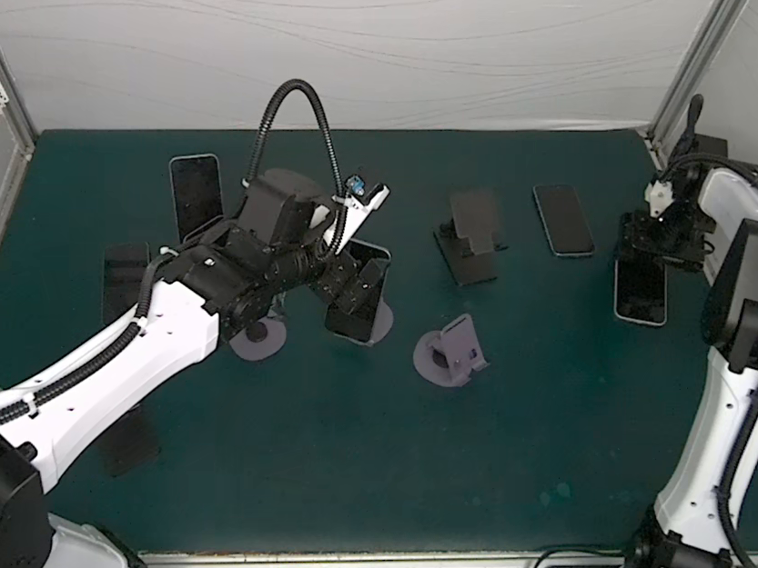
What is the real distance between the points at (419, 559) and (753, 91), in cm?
83.4
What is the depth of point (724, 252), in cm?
63.9
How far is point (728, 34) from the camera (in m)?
1.08
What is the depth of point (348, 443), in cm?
88.6
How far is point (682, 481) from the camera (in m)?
0.67
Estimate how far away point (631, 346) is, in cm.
100.6
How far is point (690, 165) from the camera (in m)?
0.83
